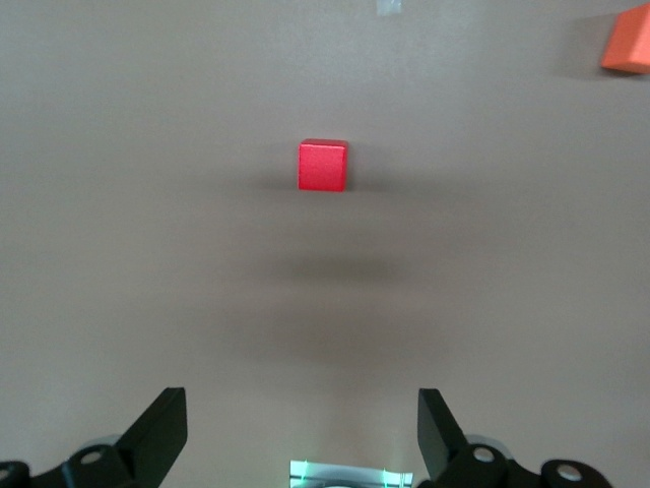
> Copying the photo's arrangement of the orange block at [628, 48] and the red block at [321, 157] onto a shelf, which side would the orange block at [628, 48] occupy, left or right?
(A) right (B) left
A
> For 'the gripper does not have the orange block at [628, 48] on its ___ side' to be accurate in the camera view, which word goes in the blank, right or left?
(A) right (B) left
B
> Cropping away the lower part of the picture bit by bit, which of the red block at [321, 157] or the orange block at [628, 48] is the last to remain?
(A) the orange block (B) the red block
A
